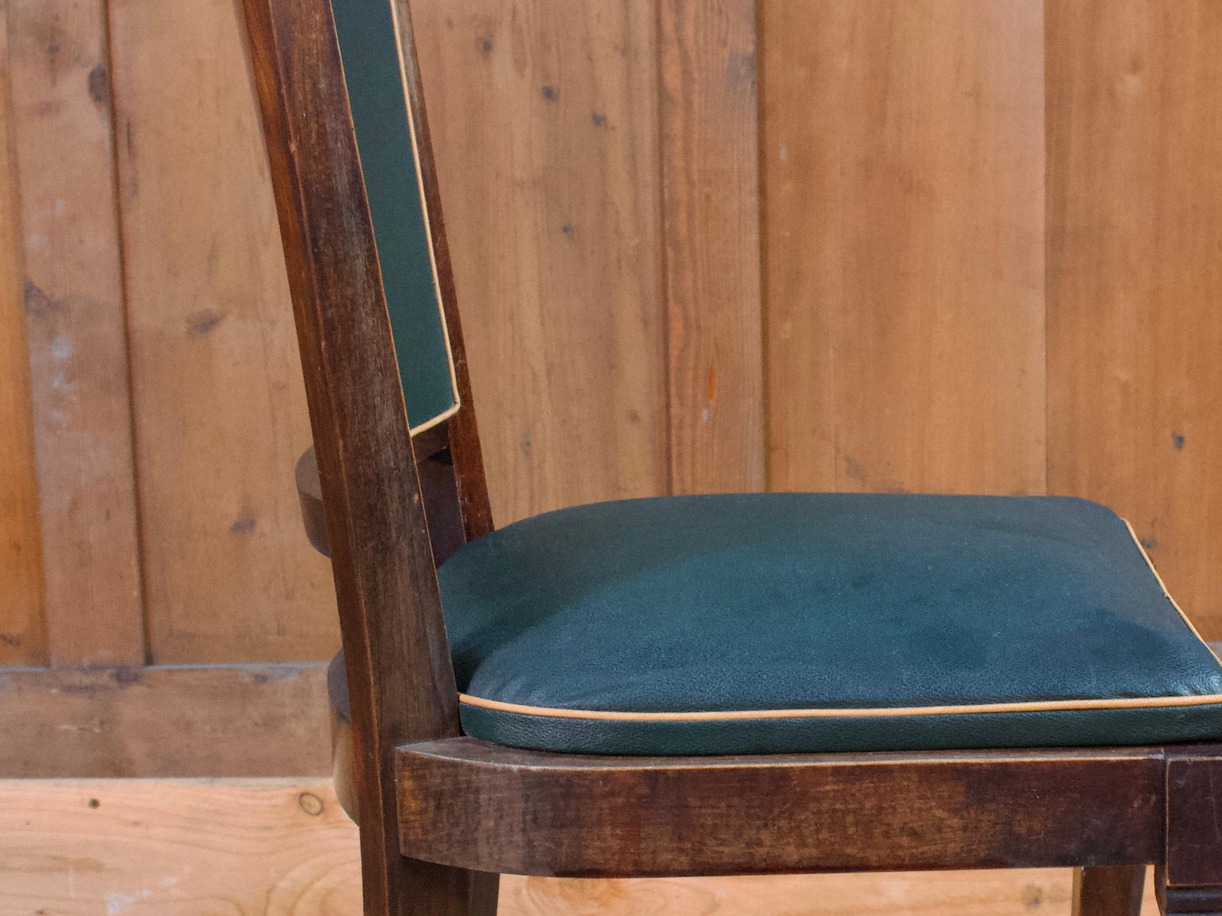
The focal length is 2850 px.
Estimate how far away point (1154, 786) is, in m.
1.315
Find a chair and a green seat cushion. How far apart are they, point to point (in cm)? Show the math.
Chair: at (664, 618), depth ~ 134.2 cm
Green seat cushion: at (824, 627), depth ~ 133.5 cm
Gap across the image ~ 7.5 cm
Depth gap = 134.2 - 133.5 = 0.7 cm
Distance = sqrt(gap across the image**2 + depth gap**2) = sqrt(7.5**2 + 0.7**2) = 7.5 cm
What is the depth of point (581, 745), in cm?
132.3
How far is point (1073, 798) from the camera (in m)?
1.320
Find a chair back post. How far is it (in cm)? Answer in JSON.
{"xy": [298, 119], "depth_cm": 128.1}
